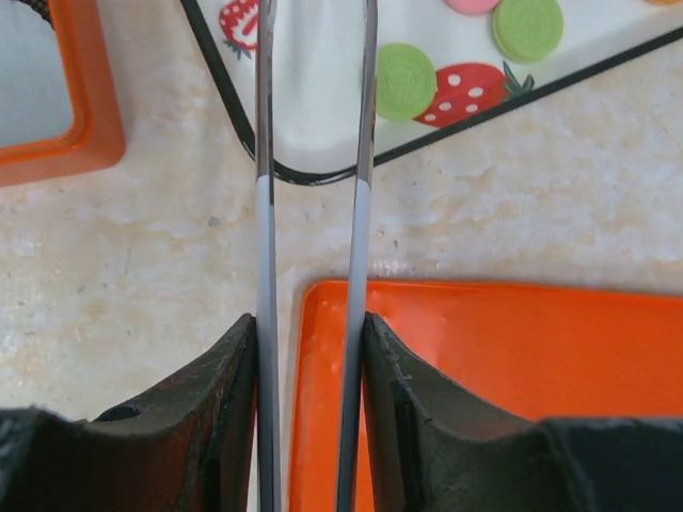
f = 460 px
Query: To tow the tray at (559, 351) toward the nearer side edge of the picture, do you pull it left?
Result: no
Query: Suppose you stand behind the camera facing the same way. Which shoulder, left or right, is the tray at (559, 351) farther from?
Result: left
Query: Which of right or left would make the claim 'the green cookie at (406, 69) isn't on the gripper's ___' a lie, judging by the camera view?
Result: right
